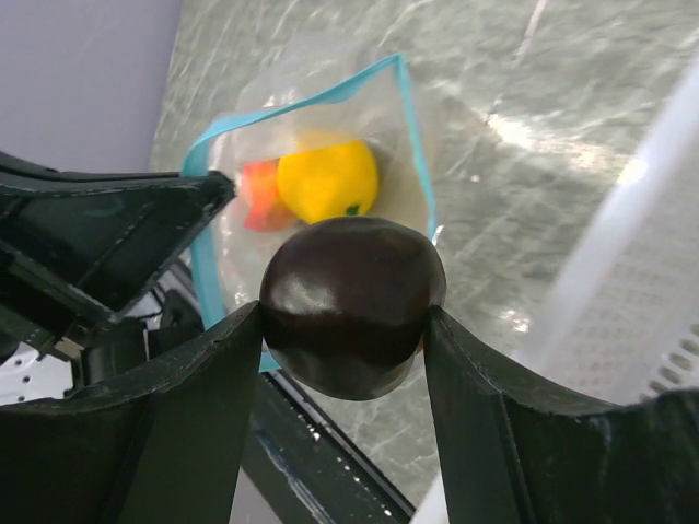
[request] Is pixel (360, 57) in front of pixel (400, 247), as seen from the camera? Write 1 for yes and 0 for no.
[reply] 0
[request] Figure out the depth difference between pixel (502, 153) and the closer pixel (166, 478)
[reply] roughly 22.1 cm
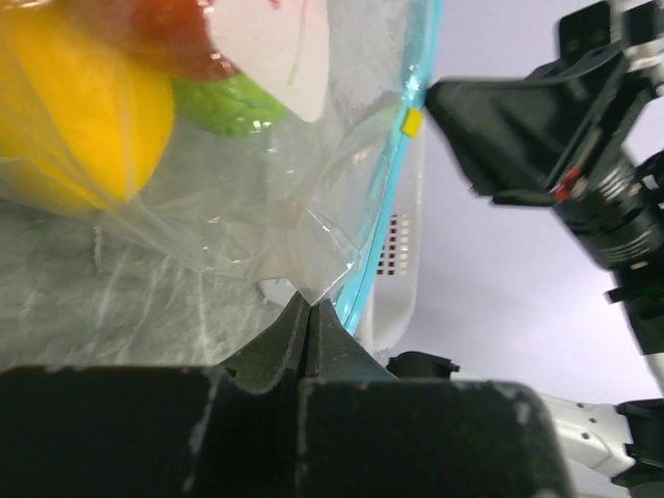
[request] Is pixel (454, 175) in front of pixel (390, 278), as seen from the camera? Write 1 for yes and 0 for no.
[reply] 0
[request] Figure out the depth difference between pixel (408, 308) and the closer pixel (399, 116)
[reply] roughly 27.7 cm
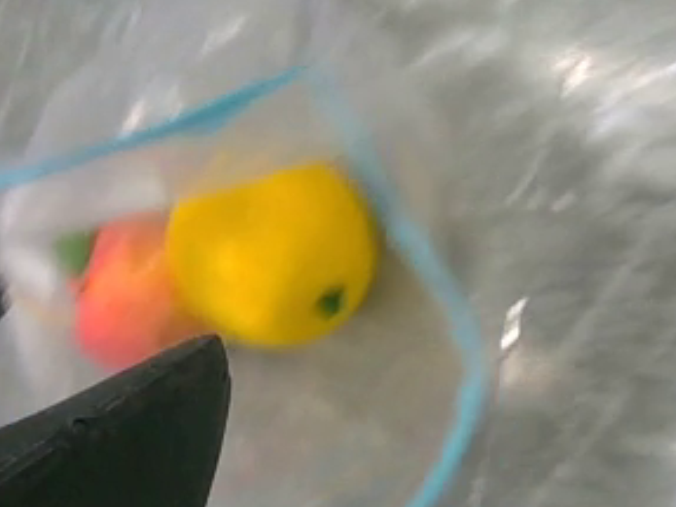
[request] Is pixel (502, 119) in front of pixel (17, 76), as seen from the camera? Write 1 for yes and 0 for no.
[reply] 1
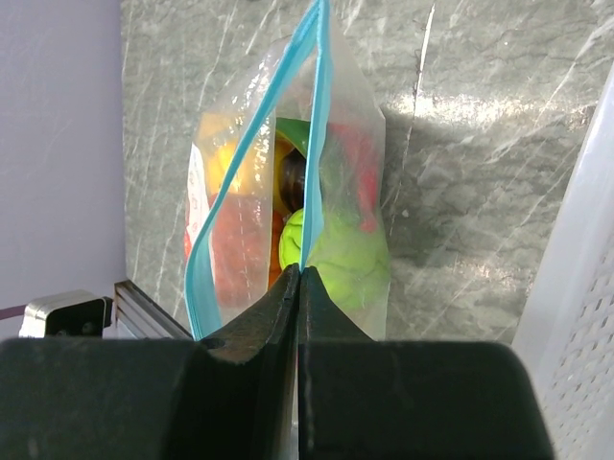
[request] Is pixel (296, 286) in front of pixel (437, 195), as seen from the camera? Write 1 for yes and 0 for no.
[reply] 1
